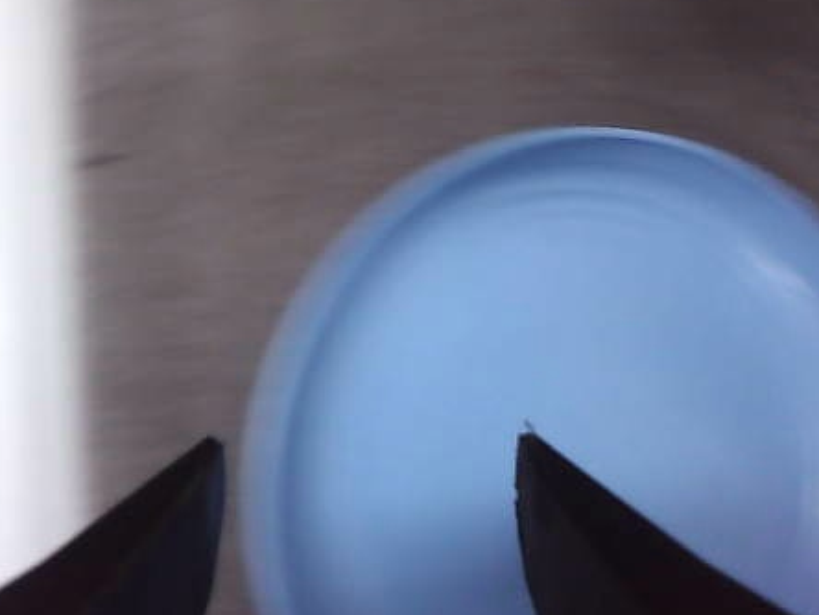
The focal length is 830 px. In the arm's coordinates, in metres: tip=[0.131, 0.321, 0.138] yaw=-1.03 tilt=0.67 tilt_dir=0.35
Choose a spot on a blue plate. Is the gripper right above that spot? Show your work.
Blue plate: pixel (618, 290)
Going straight down, the gripper lands at: (306, 483)
Offset right in the image ≈ 0.094 m
Offset up in the image ≈ 0.060 m
Image right, in the arm's axes = (cos(yaw), sin(yaw)) = (cos(-1.03), sin(-1.03)) = (0.515, -0.857)
Image up, in the arm's axes = (-sin(yaw), cos(yaw)) = (0.857, 0.515)
Move = offset right × image right + offset up × image up = 0.094 × (0.515, -0.857) + 0.060 × (0.857, 0.515) = (0.100, -0.050) m
New position = tip + move = (0.131, 0.321) + (0.100, -0.050) = (0.231, 0.271) m
Distance to move = √(0.100² + (-0.050)²) = 0.112 m
Lined up (within 0.02 m)? 0.112 ≥ 0.02, so no
